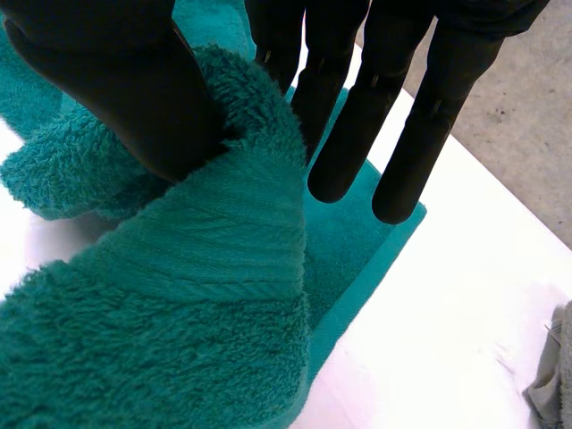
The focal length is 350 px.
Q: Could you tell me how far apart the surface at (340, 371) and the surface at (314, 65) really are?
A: Somewhere around 16.6 cm.
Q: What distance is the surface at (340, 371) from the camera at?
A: About 20.3 cm from the camera.
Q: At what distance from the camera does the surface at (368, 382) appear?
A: Its depth is about 20.8 cm.
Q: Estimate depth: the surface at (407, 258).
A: I'd say 30.6 cm.
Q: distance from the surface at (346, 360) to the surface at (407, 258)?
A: The distance is about 12.9 cm.
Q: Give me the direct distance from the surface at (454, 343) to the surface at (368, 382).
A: About 9.6 cm, straight-line.
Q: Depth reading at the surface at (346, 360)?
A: Somewhere near 21.0 cm.
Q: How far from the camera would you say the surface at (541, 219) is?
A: Close to 56.6 cm.
